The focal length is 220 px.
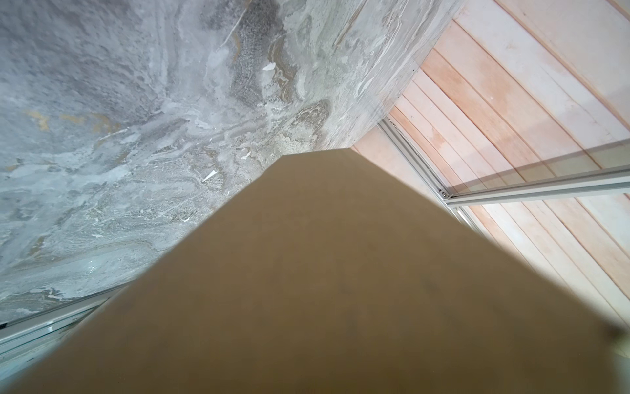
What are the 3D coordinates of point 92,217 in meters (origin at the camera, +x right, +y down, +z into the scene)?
(-0.173, 0.011, 0.177)

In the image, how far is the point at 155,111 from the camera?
0.140 metres

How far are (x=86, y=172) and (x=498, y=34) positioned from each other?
58.7 centimetres

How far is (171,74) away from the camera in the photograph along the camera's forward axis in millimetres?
128

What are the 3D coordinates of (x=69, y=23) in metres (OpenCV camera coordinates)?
(-0.092, -0.065, 0.085)

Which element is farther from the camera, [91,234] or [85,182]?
[91,234]

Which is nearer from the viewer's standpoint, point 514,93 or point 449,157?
point 514,93

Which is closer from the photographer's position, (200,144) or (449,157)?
(200,144)

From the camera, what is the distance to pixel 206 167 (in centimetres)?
23.6

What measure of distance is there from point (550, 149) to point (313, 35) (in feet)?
1.794

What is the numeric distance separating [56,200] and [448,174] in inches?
35.39

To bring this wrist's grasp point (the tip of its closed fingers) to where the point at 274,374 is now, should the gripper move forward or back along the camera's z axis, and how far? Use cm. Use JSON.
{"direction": "back", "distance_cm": 2.5}

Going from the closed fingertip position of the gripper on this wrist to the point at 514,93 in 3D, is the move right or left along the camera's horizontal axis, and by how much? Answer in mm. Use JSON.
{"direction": "right", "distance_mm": 399}

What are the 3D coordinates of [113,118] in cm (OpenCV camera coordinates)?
(-11.0, -4.5, 12.5)

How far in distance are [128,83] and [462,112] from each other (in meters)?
0.662

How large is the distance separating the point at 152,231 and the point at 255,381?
263mm

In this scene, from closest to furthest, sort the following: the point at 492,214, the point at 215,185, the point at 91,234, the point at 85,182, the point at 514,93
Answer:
the point at 85,182 → the point at 91,234 → the point at 215,185 → the point at 514,93 → the point at 492,214

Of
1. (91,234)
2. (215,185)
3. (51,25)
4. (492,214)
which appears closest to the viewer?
(51,25)

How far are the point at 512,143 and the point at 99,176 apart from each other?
27.82 inches

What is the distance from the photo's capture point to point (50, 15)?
0.080 metres

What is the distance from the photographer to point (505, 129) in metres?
0.491

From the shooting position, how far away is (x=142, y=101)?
0.129m

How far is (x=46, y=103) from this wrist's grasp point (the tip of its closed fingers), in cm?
15.0

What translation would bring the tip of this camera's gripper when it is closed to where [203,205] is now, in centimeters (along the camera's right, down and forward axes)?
(-14.5, -4.8, 21.4)

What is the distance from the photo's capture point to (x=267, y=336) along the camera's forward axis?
0.079 meters

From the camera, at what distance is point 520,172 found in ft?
1.747

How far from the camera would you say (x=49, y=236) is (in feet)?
0.525
